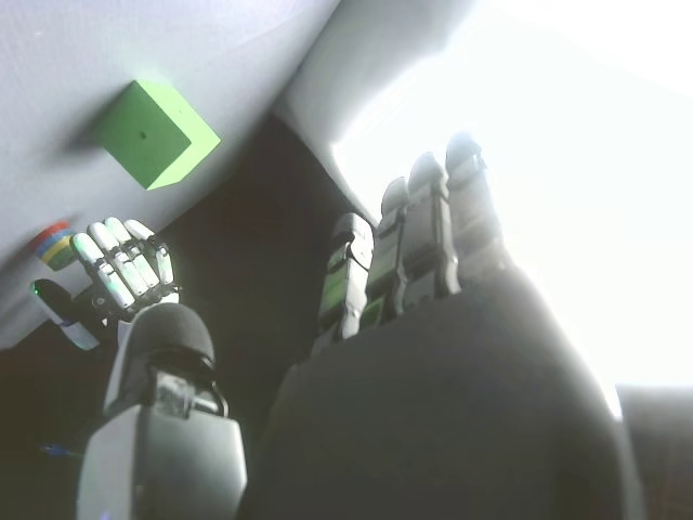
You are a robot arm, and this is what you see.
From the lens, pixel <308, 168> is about 87.9 cm away.
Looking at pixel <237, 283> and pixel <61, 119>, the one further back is pixel <237, 283>.
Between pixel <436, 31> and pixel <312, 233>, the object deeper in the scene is pixel <312, 233>.
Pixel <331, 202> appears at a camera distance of 88.0 cm.
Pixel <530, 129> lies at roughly 48.3 cm from the camera.
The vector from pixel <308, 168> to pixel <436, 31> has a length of 48.9 cm.
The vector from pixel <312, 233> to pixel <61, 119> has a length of 64.0 cm.
